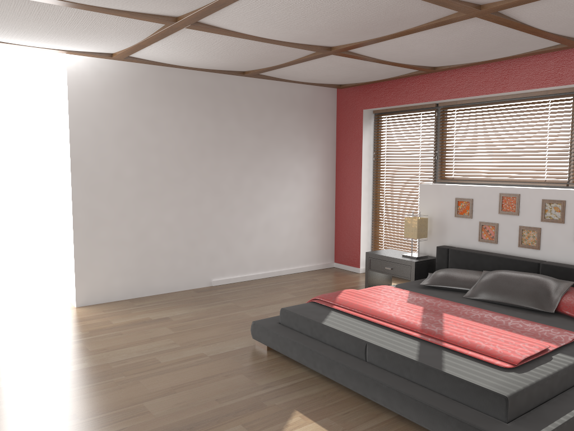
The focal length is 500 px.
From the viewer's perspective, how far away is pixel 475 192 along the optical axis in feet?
16.3

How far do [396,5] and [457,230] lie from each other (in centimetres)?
283

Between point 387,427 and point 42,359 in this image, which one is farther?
point 42,359

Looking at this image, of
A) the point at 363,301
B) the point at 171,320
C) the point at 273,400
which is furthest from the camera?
the point at 171,320

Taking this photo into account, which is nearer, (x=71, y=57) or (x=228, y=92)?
(x=71, y=57)

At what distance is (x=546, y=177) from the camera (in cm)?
468

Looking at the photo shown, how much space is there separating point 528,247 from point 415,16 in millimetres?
2493

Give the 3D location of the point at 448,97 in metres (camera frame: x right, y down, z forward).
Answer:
(1.71, -1.25, 5.28)

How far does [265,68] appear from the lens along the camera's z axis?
5.00 metres

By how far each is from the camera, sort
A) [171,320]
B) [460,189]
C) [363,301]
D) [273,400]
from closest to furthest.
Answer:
[273,400] → [363,301] → [171,320] → [460,189]

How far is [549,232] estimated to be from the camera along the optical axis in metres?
4.42

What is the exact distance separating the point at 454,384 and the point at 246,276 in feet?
12.1

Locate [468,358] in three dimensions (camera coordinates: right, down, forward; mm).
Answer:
(1033, 813, 2822)

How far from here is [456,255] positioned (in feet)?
16.3

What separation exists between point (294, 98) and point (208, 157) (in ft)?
4.70

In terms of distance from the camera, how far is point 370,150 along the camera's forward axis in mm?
6430

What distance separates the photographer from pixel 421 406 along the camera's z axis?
2574 millimetres

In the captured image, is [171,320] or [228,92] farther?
[228,92]

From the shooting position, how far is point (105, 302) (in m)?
5.05

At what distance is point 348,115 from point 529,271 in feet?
10.1

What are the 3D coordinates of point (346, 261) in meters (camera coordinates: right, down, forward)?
(0.80, 0.62, 6.70)

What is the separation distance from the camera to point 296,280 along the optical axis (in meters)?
6.05

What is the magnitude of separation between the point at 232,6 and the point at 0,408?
8.96ft
